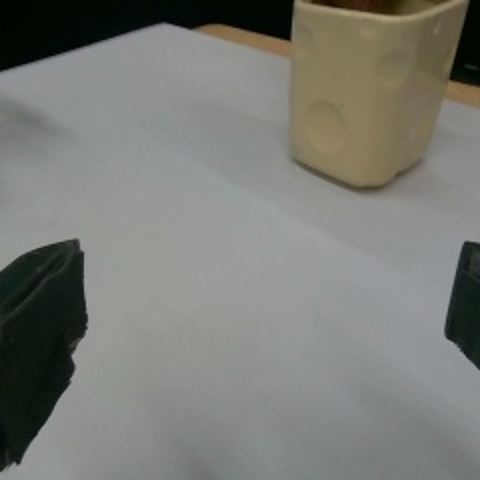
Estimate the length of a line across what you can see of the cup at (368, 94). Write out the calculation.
True size: about 9.7 cm
Endpoints: (291, 94), (445, 94)
Size in pixels = 445 - 291 = 154 px
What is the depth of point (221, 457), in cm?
16.7
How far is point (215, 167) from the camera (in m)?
0.328
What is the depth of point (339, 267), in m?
0.240
